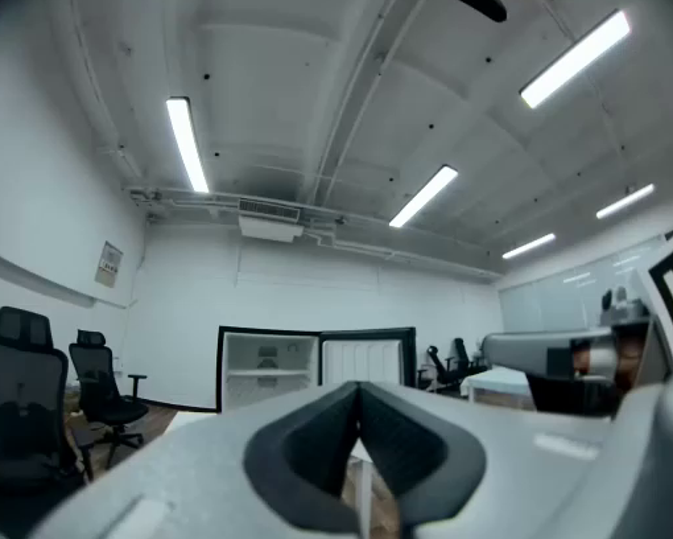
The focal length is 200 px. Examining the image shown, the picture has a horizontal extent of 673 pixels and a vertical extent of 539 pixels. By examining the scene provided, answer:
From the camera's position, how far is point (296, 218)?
2993mm

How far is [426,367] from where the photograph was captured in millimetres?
3321

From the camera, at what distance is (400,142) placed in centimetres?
235.2

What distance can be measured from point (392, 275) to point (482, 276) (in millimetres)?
3004

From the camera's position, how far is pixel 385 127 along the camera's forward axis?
2.170 m

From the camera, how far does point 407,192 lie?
3231 millimetres

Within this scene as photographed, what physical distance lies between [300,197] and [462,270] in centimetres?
416.0

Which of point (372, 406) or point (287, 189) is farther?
point (287, 189)

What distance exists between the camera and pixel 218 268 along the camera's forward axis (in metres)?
3.163

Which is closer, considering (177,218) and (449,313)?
(177,218)

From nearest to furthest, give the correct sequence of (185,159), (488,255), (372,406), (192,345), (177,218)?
(372,406) → (185,159) → (192,345) → (177,218) → (488,255)

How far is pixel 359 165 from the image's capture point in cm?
278.7

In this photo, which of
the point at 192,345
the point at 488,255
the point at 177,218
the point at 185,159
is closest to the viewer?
the point at 185,159

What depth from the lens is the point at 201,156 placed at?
5.602ft

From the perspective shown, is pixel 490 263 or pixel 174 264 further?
pixel 490 263

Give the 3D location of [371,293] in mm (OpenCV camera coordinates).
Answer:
(678, 471, 3794)

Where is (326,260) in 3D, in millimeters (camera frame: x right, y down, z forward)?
(-186, -164, 3743)

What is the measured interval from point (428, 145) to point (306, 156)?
5.366ft

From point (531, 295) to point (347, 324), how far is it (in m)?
4.825

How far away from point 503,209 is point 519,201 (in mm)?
363

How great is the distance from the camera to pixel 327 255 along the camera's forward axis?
12.394 feet

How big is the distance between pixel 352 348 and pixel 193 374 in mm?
3293

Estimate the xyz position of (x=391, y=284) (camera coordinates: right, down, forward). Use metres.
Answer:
(1.123, 0.305, 3.978)
